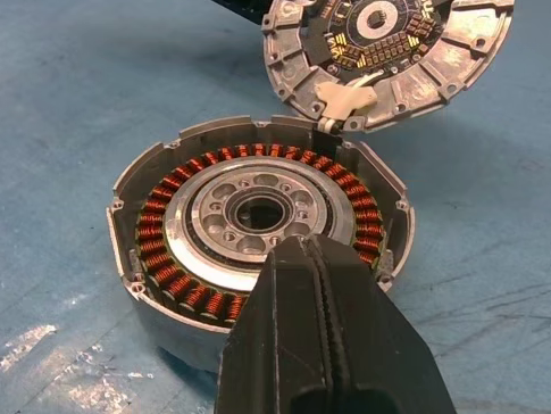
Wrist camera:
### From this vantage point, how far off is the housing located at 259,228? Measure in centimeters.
~14.9 centimeters

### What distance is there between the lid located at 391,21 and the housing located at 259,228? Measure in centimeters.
~9.7 centimeters

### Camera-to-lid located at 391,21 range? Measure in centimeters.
~17.4 centimeters

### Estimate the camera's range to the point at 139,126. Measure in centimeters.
~22.8 centimeters

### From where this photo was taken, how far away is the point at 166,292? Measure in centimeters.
~12.6 centimeters

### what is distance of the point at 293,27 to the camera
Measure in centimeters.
~18.9 centimeters

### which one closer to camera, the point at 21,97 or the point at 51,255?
the point at 51,255

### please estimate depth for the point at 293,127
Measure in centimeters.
~17.6 centimeters

